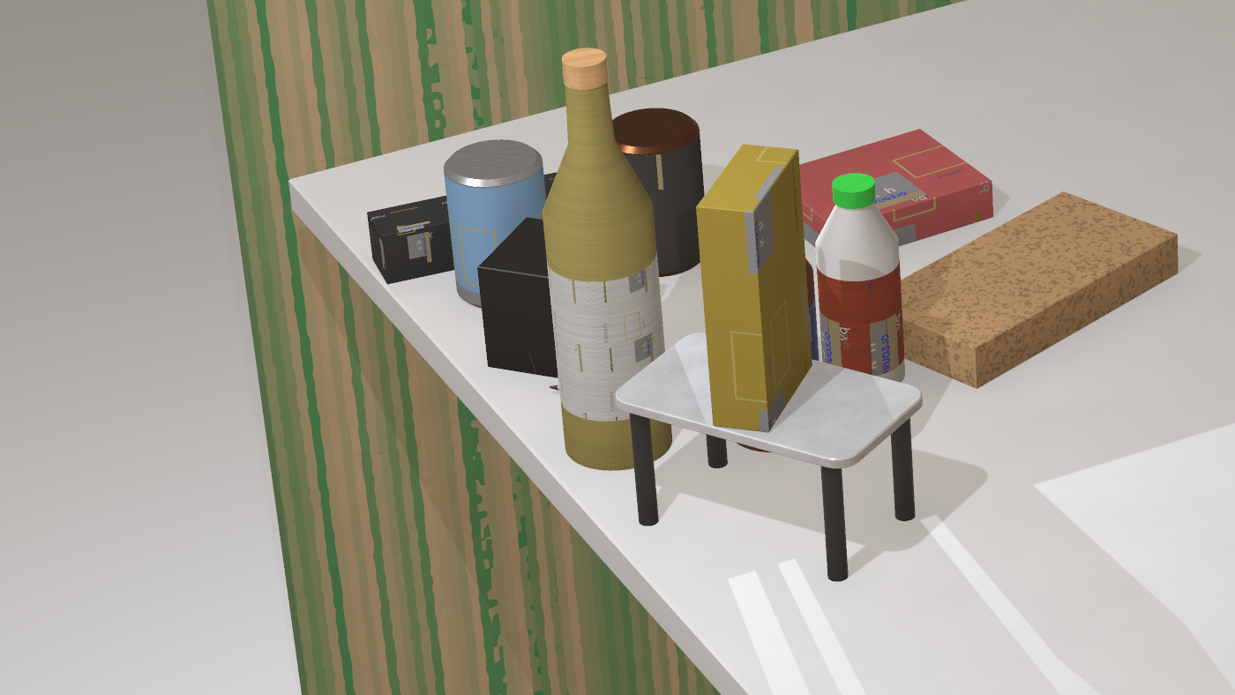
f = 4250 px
Range to the surface at column 692, row 228?
A: 14.8 meters B: 6.9 meters C: 3.2 meters D: 31.8 meters
=> C
Range to the box @ column 1029, row 287?
A: 1.8 meters B: 3.1 meters
=> B
Range to the can @ column 489, row 202?
A: 0.8 meters B: 1.6 meters C: 3.1 meters
=> C
Range to the surface at column 670, row 404?
A: 1.4 meters B: 2.8 meters
=> B
Range to the surface at column 171, row 554?
A: 8.0 meters B: 4.6 meters C: 24.1 meters D: 13.9 meters
=> B
Range to the surface at column 795, row 309?
A: 0.9 meters B: 2.8 meters C: 1.6 meters D: 0.5 meters
=> B
How far is the surface at column 473, row 214 from where the picture was taken?
A: 5.3 meters B: 3.1 meters C: 8.9 meters D: 1.9 meters
=> B
Need depth of the surface at column 841, row 164 from the camera.
A: 0.4 meters B: 0.8 meters C: 3.3 meters D: 1.6 meters
=> C
